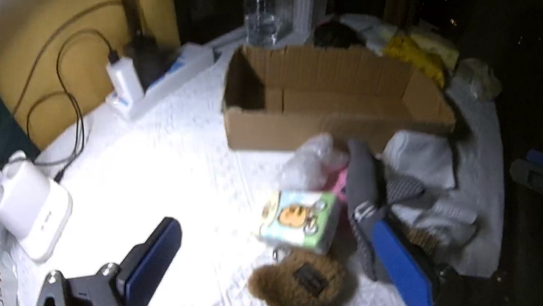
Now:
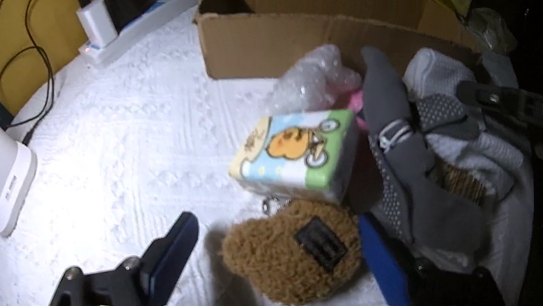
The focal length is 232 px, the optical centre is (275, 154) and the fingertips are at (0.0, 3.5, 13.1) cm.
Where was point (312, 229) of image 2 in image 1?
[304, 270]
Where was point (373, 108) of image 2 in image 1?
[351, 190]
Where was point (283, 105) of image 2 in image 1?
[289, 184]
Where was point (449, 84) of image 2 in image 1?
[421, 155]
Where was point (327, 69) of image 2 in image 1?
[322, 157]
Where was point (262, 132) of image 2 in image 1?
[274, 204]
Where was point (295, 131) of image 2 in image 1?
[297, 207]
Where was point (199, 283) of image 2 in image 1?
out of view
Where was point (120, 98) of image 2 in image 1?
[151, 156]
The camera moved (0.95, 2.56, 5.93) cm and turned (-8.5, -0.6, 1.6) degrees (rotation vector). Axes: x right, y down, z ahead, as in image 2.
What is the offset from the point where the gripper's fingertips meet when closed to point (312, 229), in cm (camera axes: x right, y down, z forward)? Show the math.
In image 1: (304, 270)
Lens distortion: too large to triangulate
Estimated depth ≈ 10.1 cm
Right of the camera ≈ 1.7 cm
Down from the camera ≈ 3.4 cm
Offset = (right, down, depth) - fingertips = (1.7, 3.4, 10.1) - (0.0, 3.5, 13.1) = (1.7, -0.1, -3.0) cm
Is that point where the fingertips would close? maybe
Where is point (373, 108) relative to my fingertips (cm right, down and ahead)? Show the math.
In image 1: (351, 190)
Lens distortion: too large to triangulate
Estimated depth ≈ 11.1 cm
Right of the camera ≈ 5.1 cm
Down from the camera ≈ -2.4 cm
Offset = (right, down, depth) - fingertips = (5.1, -2.4, 11.1) - (0.0, 3.5, 13.1) = (5.1, -5.9, -2.0) cm
Is that point where the fingertips would close? no
